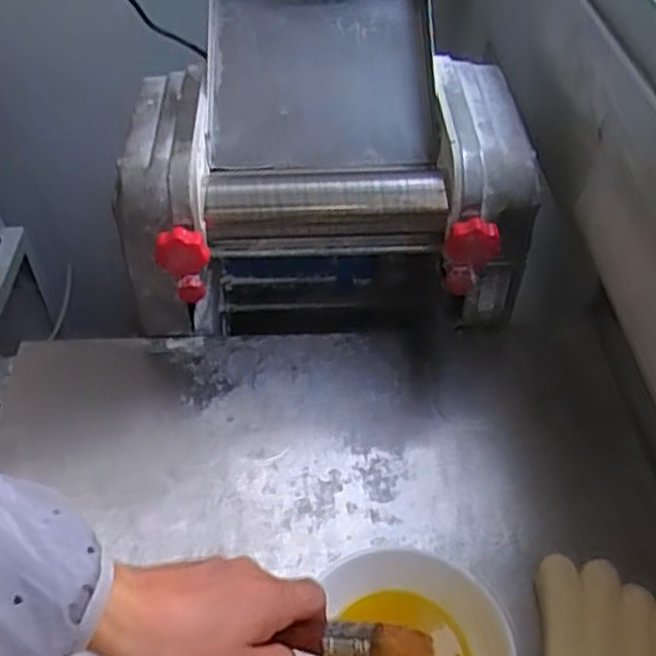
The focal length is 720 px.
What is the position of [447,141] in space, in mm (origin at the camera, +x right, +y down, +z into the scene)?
(108, -170, 666)

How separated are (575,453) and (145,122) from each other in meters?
0.513

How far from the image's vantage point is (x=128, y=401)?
69.3 cm

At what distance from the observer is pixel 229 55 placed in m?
0.759

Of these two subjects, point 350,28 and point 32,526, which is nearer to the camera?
point 32,526

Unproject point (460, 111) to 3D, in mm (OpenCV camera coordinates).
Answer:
(120, -198, 671)

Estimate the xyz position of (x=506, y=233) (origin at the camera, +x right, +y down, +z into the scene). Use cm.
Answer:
(15.9, -8.4, 65.3)

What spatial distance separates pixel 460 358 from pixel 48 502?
45.0 cm

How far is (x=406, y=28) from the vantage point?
0.753 m

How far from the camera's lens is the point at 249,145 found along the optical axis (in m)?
0.718

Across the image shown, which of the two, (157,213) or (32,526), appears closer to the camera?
(32,526)

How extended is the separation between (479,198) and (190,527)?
14.68 inches

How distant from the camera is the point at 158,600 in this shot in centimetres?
37.7

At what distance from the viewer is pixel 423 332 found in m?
0.732

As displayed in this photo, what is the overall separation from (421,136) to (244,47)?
220 mm

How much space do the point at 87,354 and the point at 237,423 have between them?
18.3 cm

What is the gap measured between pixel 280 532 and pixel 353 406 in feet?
0.477

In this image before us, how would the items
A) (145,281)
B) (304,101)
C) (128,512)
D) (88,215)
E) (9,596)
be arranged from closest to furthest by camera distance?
(9,596), (128,512), (145,281), (304,101), (88,215)

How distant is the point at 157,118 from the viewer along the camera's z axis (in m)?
0.681

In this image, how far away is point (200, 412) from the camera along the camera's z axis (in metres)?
0.680

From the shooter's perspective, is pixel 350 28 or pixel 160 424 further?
pixel 350 28

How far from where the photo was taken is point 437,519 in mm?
608

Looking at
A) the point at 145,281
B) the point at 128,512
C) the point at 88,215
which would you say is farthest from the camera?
the point at 88,215
